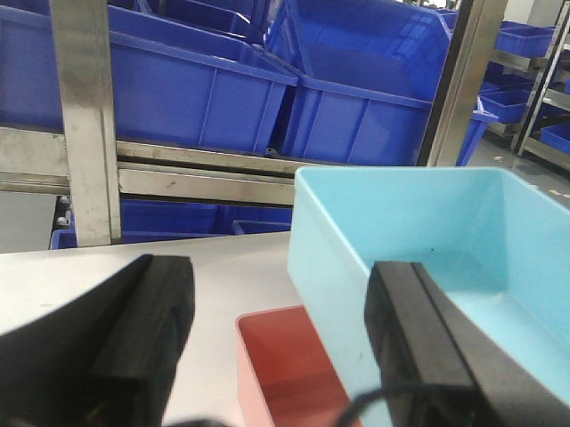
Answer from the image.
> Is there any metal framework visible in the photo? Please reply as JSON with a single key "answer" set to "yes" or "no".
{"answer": "yes"}
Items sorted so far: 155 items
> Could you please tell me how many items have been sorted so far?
155 items
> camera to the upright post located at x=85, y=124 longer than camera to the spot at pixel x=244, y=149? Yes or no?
no
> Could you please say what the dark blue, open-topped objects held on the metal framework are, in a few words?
Plastic storage bins.
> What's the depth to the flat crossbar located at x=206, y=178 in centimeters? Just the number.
69.5
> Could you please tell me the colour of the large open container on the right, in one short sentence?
The container is light blue.
